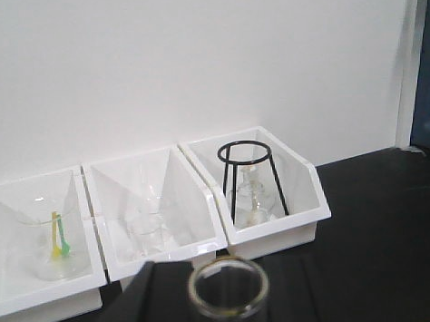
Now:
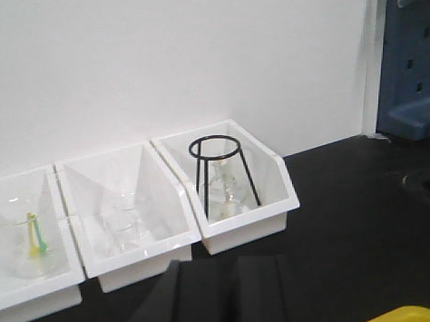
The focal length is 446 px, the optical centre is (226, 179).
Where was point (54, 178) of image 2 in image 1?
[81, 179]
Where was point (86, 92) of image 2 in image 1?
[116, 94]
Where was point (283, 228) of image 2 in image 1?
[312, 238]
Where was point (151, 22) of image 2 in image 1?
[184, 24]
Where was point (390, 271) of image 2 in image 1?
[428, 289]
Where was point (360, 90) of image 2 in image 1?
[395, 100]
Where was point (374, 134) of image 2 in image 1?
[408, 147]
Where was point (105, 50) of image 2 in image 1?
[137, 51]
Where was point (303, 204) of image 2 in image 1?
[334, 214]
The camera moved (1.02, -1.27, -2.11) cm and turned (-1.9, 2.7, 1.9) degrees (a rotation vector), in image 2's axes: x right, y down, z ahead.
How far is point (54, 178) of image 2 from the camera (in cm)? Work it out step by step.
In image 1: (81, 179)
Lens distortion: small
Without the rotation = (81, 179) rotated by (1.9, -2.7, -1.9) degrees = (57, 169)
Parallax in y = 169 - 178 = -9 px, too small to triangulate
Depth by eye ≈ 68.4 cm
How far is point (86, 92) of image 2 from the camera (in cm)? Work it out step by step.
In image 1: (116, 94)
Lens distortion: small
Without the rotation = (116, 94) rotated by (1.9, -2.7, -1.9) degrees = (90, 81)
Parallax in y = 81 - 92 = -11 px
Pixels from centre = 81 - 179 = -98 px
Depth = (focal length · move down - pixels from centre · move ahead) / parallax = (446 · (-1.27) - (-98) · (-2.11)) / (-11) = (-566.42 - 206.78) / (-11) = -773.2 / (-11) = 70.3 cm
